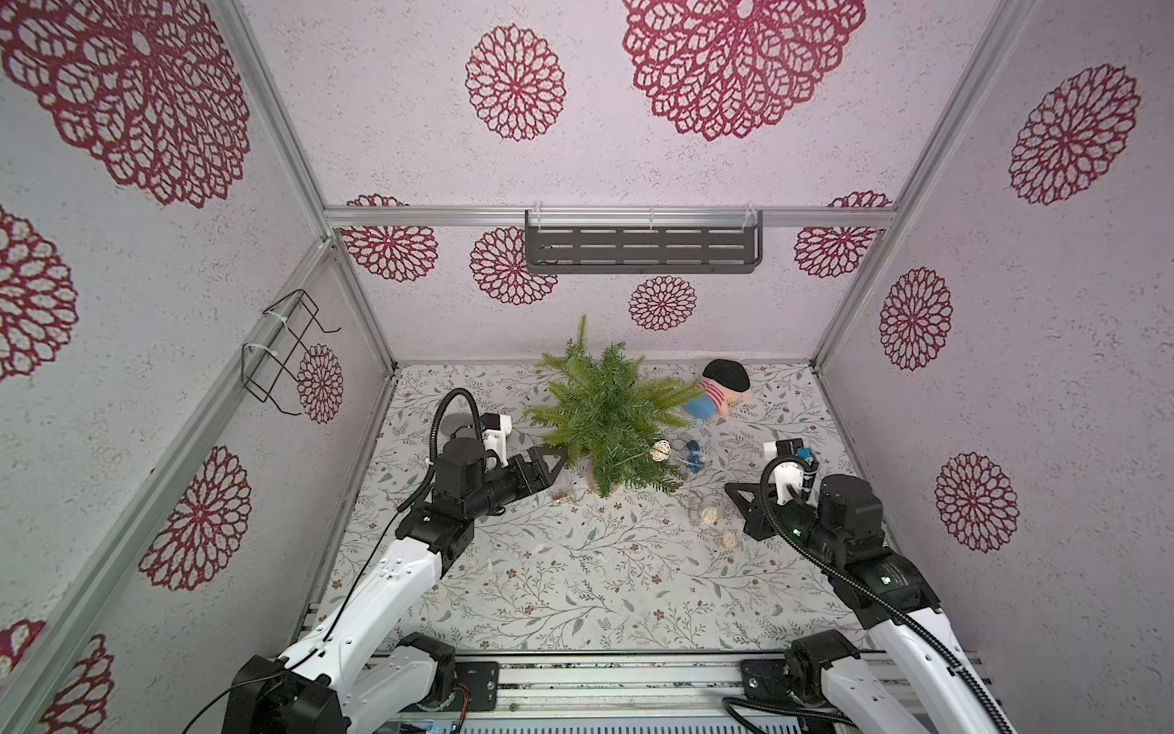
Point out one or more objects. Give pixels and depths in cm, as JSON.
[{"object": "small green christmas tree", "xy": [608, 414], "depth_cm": 76.9}, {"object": "plush doll striped shirt", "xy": [724, 383], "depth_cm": 109.1}]
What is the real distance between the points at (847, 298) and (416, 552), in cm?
110.3
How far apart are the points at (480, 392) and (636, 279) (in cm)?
48.4
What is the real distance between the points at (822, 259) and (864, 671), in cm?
84.2
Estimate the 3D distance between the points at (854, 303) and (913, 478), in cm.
43.1
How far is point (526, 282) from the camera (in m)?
1.09
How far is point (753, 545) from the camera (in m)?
0.92
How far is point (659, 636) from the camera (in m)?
0.81
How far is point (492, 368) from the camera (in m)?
1.23
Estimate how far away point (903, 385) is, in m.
0.97
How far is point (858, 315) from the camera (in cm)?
112.4
